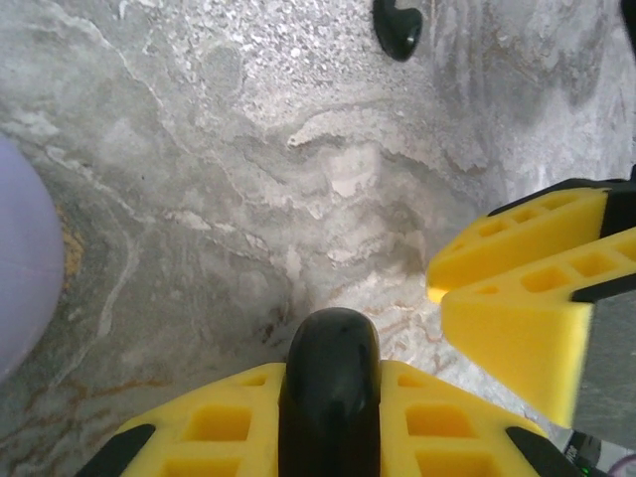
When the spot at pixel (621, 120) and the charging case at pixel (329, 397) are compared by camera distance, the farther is the spot at pixel (621, 120).
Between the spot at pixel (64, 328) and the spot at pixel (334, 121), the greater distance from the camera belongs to the spot at pixel (334, 121).
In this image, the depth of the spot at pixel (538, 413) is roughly 282 millimeters.
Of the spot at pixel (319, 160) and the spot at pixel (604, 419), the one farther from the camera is the spot at pixel (319, 160).
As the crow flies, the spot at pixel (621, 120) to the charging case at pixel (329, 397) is 453 millimeters.
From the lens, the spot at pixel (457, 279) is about 128 millimeters away.
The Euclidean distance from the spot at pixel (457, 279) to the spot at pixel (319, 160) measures 60 millimeters.
